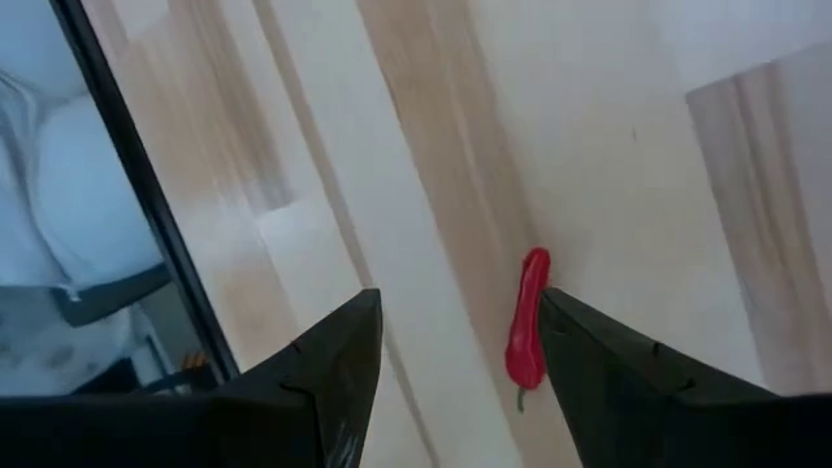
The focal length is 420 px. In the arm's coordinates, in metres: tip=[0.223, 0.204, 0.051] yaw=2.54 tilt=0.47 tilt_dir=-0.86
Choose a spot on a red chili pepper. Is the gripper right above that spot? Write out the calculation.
Red chili pepper: pixel (524, 351)
Spot straight below the gripper: (515, 255)
Offset right in the image ≈ 0.007 m
Offset up in the image ≈ -0.037 m
Image right, in the arm's axes = (cos(yaw), sin(yaw)) = (cos(2.54), sin(2.54)) = (-0.824, 0.566)
Image up, in the arm's axes = (-sin(yaw), cos(yaw)) = (-0.566, -0.824)
Move = offset right × image right + offset up × image up = 0.007 × (-0.824, 0.566) + (-0.037) × (-0.566, -0.824) = (0.015, 0.034) m
Target = tip + move = (0.223, 0.204) + (0.015, 0.034) = (0.238, 0.238) m
Distance to move = √(0.015² + 0.034²) = 0.037 m
Lined up (within 0.02 m)? 0.037 ≥ 0.02, so no
